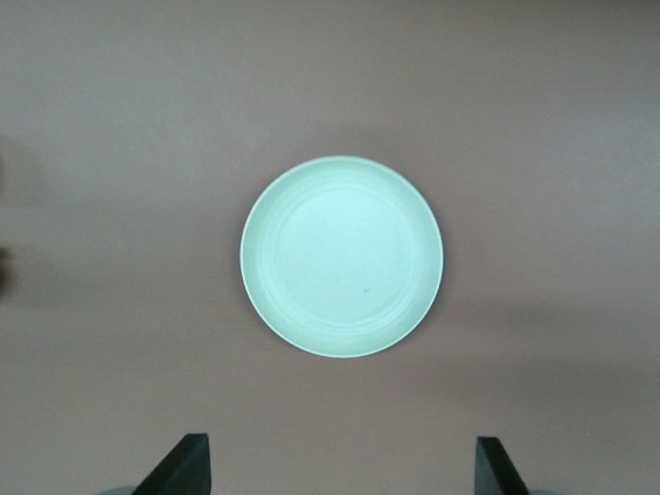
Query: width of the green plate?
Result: About 225 millimeters
